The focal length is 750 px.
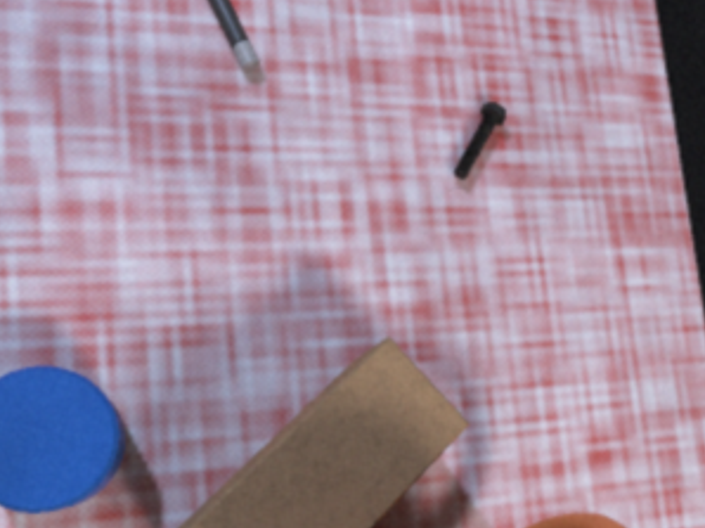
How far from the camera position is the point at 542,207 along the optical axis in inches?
11.91

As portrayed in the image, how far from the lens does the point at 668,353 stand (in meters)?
0.297

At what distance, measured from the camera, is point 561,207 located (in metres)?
0.304

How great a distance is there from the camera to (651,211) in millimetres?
313

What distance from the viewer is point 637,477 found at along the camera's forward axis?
0.918 ft

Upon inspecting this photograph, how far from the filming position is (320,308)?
27.2 centimetres

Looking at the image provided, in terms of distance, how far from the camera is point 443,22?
0.315m
